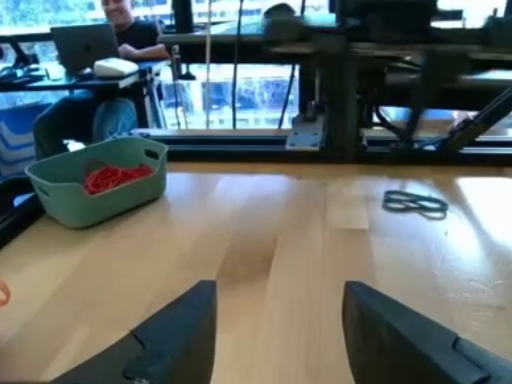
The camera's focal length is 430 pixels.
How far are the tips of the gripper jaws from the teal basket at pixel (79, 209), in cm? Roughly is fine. Looks like 39 cm.
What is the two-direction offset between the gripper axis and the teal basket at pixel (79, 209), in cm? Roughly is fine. Move the gripper 18 cm left and 8 cm down.
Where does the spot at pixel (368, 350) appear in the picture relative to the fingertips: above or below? The spot at pixel (368, 350) appears below the fingertips in the picture.
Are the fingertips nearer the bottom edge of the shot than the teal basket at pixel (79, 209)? Yes.
